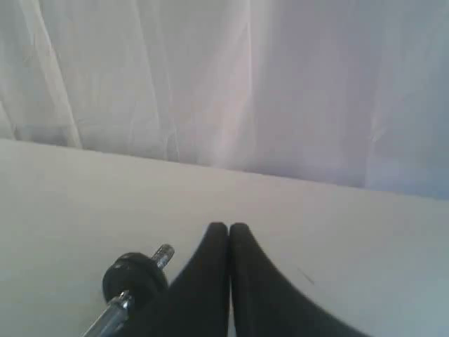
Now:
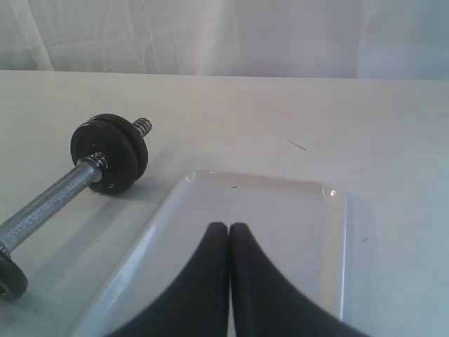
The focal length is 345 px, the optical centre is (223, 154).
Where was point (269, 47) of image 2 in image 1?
[283, 149]
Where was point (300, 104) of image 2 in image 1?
[311, 217]
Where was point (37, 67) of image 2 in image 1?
[66, 143]
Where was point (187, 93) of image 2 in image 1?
[205, 192]
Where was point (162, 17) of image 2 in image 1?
[186, 114]
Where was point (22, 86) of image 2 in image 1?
[53, 169]
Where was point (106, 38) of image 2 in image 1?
[133, 124]
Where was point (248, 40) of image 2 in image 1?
[263, 141]
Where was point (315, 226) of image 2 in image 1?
out of view
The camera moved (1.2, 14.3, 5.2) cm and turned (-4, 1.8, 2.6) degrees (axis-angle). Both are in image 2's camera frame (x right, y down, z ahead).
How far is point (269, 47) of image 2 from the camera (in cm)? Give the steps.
Same point in image 1: (283, 149)
Lens distortion: small
Without the rotation = (283, 149) rotated by (4, -1.8, -2.6) degrees = (271, 122)
Parallax in y = 122 - 47 = 75 px
Pixels from centre = 122 - 154 = -32 px
Depth = (focal length · move down - pixels from centre · move ahead) / parallax = (345 · 14.3 - (-32) · 5.2) / 75 = (4933.5 - (-166.4)) / 75 = 5099.9 / 75 = 68.0 cm
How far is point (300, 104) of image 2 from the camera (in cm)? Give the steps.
Same point in image 1: (311, 217)
Lens distortion: small
Without the rotation = (311, 217) rotated by (4, -1.8, -2.6) degrees = (301, 188)
Parallax in y = 188 - 104 = 84 px
Pixels from centre = 188 - 154 = 34 px
Depth = (focal length · move down - pixels from centre · move ahead) / parallax = (345 · 14.3 - 34 · 5.2) / 84 = (4933.5 - 176.8) / 84 = 4756.7 / 84 = 56.6 cm
